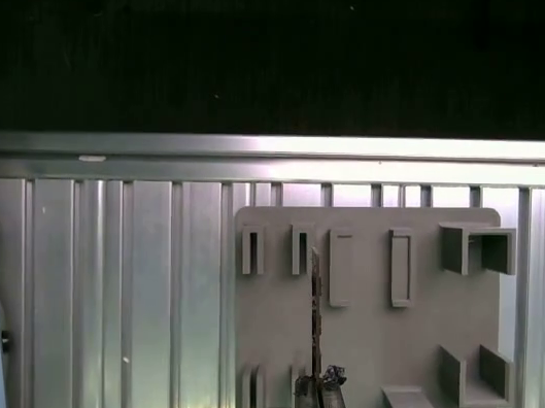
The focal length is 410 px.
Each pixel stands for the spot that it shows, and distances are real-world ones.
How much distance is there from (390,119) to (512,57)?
0.368 meters

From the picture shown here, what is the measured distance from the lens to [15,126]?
3.689 feet

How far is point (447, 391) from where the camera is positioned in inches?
11.48

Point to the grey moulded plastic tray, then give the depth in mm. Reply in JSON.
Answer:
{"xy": [374, 351], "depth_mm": 311}

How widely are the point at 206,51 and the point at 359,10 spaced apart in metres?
0.415

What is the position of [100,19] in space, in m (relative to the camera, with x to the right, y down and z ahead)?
(-0.451, -0.486, 1.106)

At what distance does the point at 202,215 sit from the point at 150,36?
93.1cm

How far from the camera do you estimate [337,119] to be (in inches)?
42.52

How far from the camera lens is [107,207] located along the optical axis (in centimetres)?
32.9

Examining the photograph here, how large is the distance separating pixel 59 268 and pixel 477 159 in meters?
0.343

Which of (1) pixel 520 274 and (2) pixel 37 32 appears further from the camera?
(2) pixel 37 32

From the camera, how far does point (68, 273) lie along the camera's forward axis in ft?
1.077

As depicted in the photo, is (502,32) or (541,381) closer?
(541,381)

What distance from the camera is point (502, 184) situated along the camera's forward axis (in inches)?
12.41

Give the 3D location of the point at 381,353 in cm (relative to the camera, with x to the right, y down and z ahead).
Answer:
(8.5, 11.7, 31.0)

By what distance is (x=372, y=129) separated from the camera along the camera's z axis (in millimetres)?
1078

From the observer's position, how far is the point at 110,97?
1.104 meters
